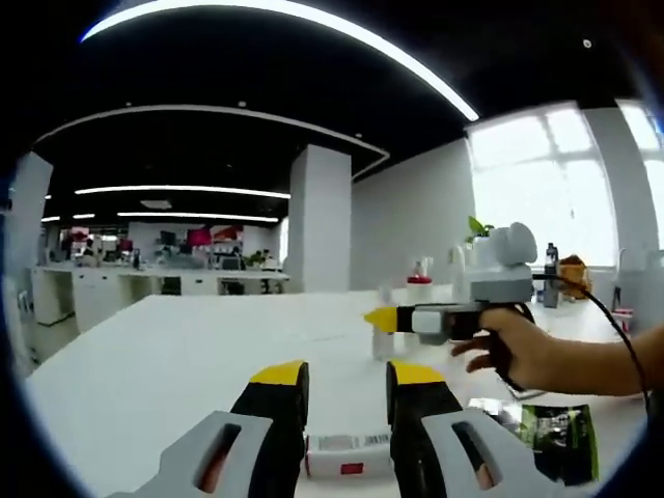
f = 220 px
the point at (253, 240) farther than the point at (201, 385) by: 4.76 m
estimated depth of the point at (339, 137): 2.69 m
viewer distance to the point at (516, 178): 1.67 m
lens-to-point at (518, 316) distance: 0.14 m
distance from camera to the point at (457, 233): 2.38 m
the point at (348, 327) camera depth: 0.51 m
